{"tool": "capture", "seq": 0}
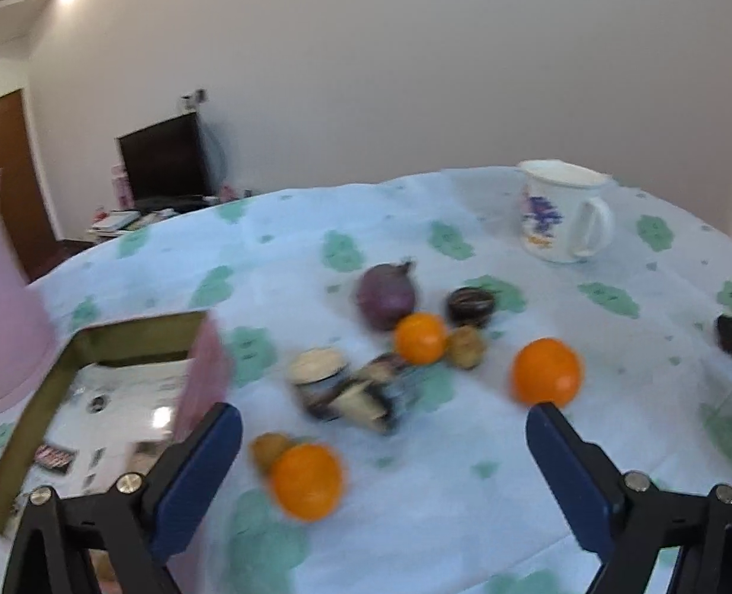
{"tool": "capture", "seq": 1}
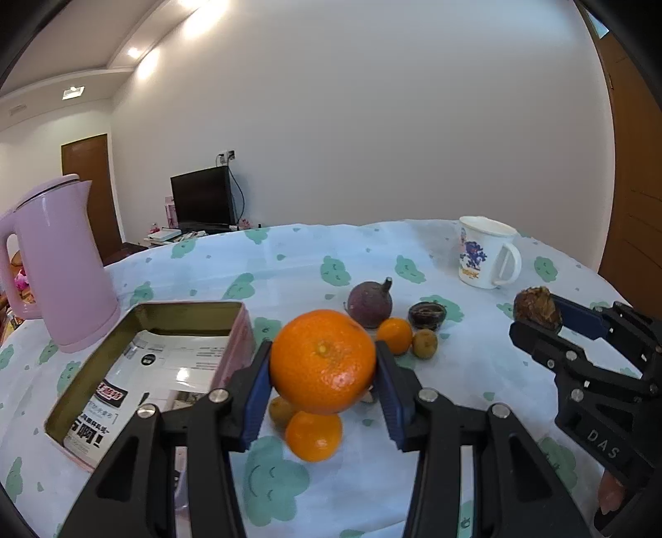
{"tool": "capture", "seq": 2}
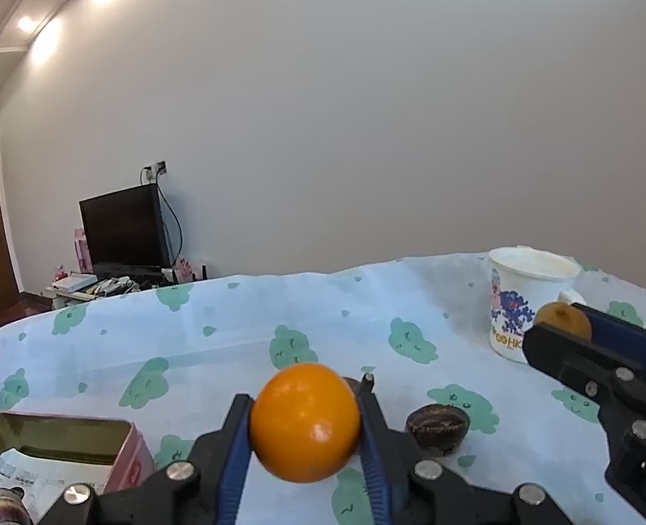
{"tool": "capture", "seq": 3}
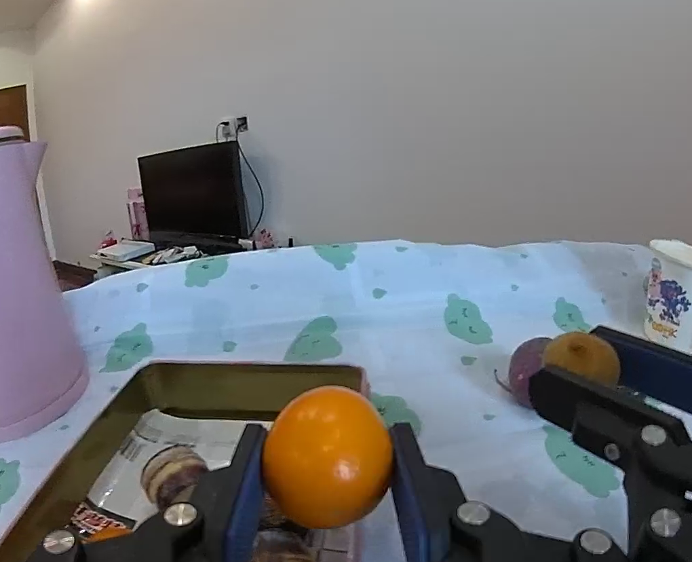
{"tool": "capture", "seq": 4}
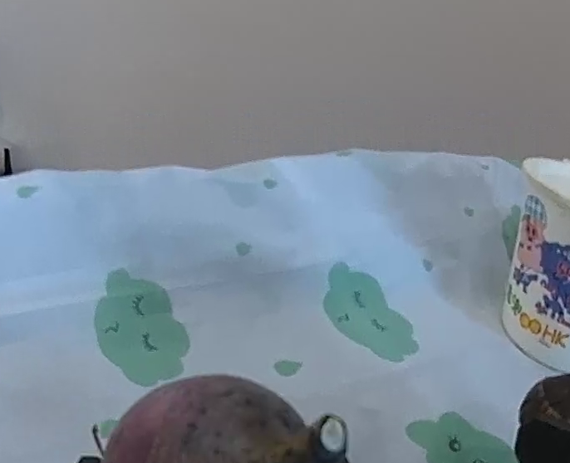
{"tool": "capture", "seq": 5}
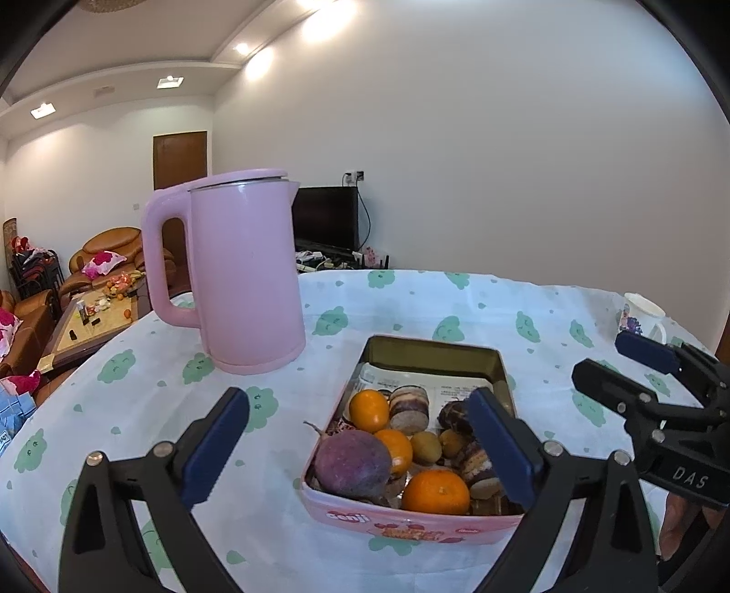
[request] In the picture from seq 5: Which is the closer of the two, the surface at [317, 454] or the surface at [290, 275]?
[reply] the surface at [317, 454]
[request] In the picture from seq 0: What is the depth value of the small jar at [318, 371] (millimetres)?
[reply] approx. 201 mm
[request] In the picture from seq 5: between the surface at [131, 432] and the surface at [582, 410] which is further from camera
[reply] the surface at [582, 410]
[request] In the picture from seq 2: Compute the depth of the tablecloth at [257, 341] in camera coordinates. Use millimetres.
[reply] approx. 337 mm
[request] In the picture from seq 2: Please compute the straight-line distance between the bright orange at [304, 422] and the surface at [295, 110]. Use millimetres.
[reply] approx. 1401 mm
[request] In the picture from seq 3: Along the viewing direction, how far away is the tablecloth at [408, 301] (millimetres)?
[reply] approx. 393 mm
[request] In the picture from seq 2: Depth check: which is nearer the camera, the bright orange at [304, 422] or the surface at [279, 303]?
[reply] the bright orange at [304, 422]
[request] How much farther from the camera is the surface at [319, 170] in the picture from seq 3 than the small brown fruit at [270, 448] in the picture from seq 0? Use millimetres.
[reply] 1440 mm
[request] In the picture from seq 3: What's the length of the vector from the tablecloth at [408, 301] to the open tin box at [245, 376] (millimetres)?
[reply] approx. 194 mm
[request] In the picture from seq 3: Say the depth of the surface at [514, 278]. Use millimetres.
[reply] approx. 407 mm
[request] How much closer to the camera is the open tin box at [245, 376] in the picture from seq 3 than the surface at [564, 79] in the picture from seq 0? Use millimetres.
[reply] 675 mm
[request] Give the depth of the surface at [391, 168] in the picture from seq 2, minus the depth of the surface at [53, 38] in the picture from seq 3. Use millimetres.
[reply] -1289 mm
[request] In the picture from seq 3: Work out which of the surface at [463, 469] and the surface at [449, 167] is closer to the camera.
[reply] the surface at [463, 469]
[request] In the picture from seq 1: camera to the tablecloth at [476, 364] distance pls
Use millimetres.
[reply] approx. 207 mm
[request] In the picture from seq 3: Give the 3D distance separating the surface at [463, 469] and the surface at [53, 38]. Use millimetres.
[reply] approx. 4210 mm
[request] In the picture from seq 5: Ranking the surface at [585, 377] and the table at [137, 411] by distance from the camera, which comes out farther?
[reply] the table at [137, 411]
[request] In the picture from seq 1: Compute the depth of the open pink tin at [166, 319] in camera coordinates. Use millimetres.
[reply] approx. 251 mm
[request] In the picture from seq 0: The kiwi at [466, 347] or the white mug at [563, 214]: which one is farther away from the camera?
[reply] the white mug
